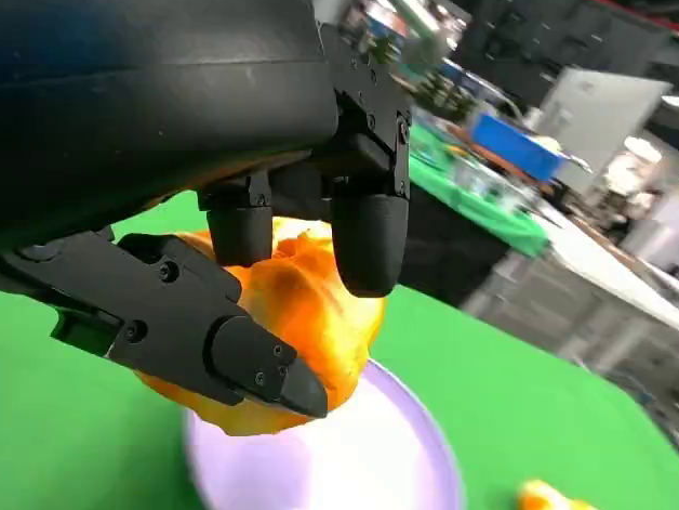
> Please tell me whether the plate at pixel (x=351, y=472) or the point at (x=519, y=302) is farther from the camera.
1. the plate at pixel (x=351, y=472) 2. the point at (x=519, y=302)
2
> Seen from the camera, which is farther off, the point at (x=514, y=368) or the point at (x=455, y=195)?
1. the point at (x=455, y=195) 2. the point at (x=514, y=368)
1
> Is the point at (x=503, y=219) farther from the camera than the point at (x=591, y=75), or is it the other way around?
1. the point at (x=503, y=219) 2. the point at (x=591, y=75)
2
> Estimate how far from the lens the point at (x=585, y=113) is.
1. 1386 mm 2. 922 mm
1
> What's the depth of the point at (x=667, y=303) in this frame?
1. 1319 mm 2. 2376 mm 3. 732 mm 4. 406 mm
1
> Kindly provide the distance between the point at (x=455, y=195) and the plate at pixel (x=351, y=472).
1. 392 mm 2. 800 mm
2
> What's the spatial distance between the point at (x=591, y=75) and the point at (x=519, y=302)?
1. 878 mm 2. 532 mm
1
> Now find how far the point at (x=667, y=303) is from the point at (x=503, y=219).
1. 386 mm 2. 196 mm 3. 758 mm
3
